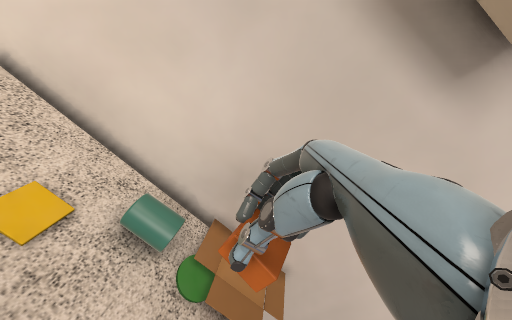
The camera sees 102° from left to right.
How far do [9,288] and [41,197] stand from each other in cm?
13.5

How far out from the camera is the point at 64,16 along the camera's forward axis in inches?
15.90

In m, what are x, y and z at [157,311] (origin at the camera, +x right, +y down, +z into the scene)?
(-0.170, 0.261, 0.361)

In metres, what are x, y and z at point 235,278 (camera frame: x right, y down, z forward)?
(-0.047, 0.272, 0.481)

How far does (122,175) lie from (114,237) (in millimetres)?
145

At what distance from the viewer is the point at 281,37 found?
0.34m

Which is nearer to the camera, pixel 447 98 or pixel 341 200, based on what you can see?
pixel 341 200

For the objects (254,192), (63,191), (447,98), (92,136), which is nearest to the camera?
(254,192)

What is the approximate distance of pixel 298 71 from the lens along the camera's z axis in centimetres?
35.5

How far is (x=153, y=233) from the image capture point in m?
0.38

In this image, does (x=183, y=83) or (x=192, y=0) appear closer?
(x=192, y=0)

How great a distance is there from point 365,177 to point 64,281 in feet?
1.44

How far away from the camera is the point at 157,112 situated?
45.4 centimetres

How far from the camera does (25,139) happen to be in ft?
1.30

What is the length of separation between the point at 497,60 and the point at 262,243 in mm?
412

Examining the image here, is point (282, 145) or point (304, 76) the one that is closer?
point (304, 76)

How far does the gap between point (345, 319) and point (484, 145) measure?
59.1 centimetres

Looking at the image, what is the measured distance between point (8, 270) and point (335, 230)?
561mm

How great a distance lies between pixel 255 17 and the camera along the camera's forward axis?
33.4 cm

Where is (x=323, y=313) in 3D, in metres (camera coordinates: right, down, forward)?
(0.207, 0.471, 0.644)

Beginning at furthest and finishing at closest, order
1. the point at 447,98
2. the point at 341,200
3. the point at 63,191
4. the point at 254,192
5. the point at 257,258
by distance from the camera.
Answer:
the point at 63,191, the point at 447,98, the point at 254,192, the point at 257,258, the point at 341,200

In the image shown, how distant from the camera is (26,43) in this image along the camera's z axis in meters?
0.45

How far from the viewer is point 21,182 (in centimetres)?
35.3
